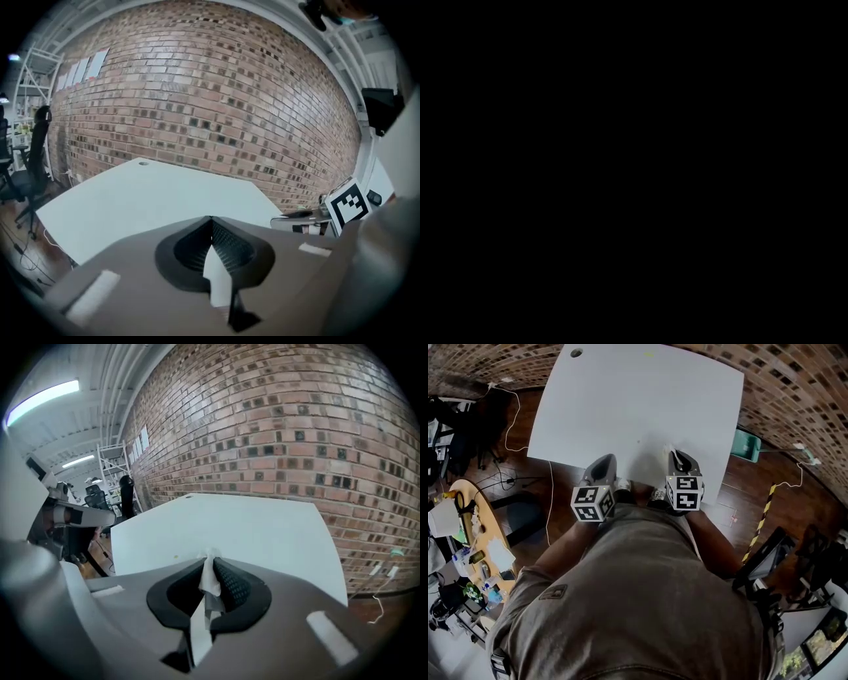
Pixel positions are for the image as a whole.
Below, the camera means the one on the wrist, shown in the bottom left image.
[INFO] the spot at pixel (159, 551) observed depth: 226 mm
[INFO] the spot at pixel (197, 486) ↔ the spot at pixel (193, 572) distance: 713 mm
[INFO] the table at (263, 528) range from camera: 254 mm
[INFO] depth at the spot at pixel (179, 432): 631 mm
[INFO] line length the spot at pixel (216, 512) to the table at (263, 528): 193 mm
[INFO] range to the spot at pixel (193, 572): 73 mm
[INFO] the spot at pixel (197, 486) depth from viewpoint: 740 mm
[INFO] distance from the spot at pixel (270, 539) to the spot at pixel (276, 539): 15 mm
